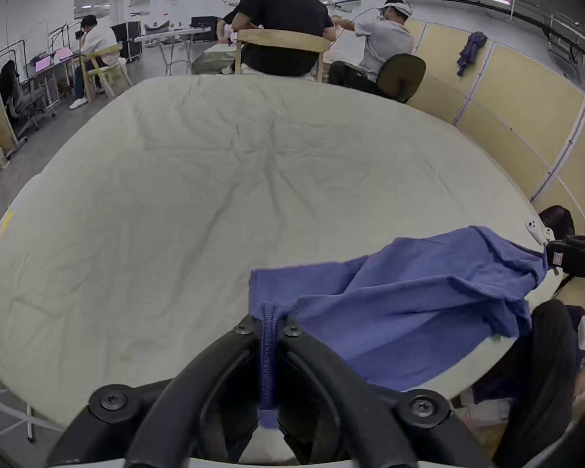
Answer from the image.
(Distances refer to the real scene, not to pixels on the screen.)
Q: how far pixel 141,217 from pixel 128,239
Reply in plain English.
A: The segment joining pixel 141,217 and pixel 128,239 has a length of 0.038 m.
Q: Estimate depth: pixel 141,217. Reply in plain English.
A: From the lens, pixel 141,217 is about 0.250 m away.
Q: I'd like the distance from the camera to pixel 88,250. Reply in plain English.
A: The picture puts pixel 88,250 at a depth of 0.200 m.
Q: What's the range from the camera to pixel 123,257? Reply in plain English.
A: The z-distance from the camera to pixel 123,257 is 0.212 m.
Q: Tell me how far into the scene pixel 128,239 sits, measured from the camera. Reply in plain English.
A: From where the picture was taken, pixel 128,239 is about 0.227 m away.
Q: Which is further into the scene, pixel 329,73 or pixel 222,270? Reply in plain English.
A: Of the two, pixel 329,73 and pixel 222,270, the farther is pixel 329,73.
